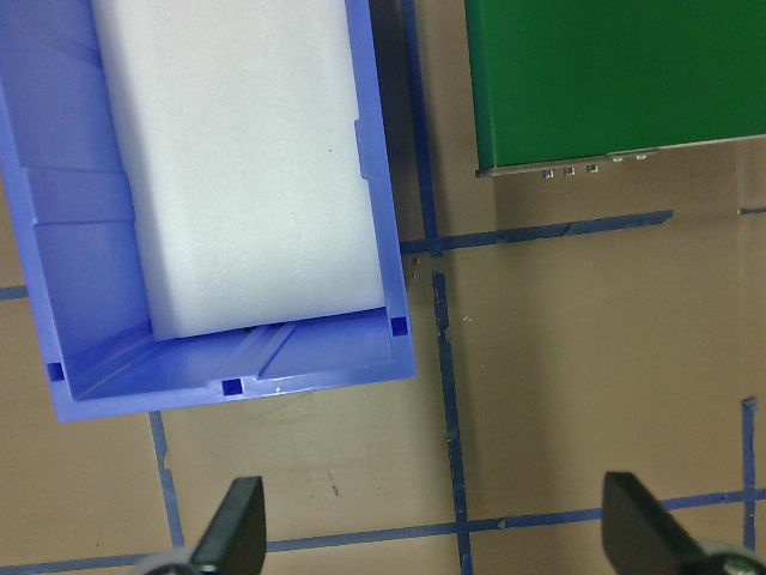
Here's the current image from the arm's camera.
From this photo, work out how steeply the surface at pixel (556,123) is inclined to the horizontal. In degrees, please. 2 deg
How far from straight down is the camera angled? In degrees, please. 9 deg
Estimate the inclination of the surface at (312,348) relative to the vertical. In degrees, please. 4 deg
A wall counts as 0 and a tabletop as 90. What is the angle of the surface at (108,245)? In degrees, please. 4 deg
